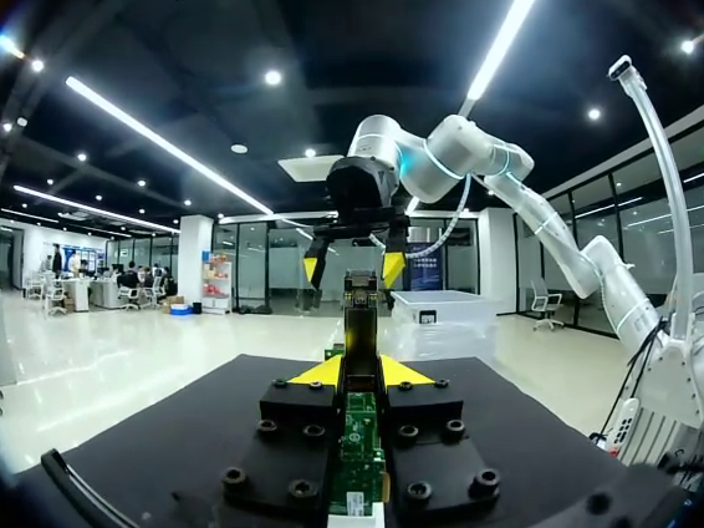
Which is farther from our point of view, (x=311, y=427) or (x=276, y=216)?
(x=276, y=216)

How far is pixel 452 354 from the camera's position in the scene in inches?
88.40

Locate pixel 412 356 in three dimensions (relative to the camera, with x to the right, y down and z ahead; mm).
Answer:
(547, 857, 2264)

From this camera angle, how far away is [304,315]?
5648 mm

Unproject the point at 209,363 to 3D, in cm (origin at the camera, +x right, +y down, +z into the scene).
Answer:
(-162.7, 111.8, 250.7)

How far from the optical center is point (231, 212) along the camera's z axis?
5.759 m

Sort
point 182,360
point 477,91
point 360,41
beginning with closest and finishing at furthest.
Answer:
point 360,41
point 477,91
point 182,360

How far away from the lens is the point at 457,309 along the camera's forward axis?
231.3 cm

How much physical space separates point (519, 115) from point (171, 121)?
4010 mm

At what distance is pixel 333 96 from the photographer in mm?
2236

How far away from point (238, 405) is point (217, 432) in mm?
103

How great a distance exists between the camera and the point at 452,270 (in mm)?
5248

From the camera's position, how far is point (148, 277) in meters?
4.879

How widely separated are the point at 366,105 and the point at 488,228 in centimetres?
393.5

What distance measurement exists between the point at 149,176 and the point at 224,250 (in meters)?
2.827

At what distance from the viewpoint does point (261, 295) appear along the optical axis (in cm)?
581.3

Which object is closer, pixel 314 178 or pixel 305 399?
pixel 305 399

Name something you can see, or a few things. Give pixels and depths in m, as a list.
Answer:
- module (362, 311): 0.103 m
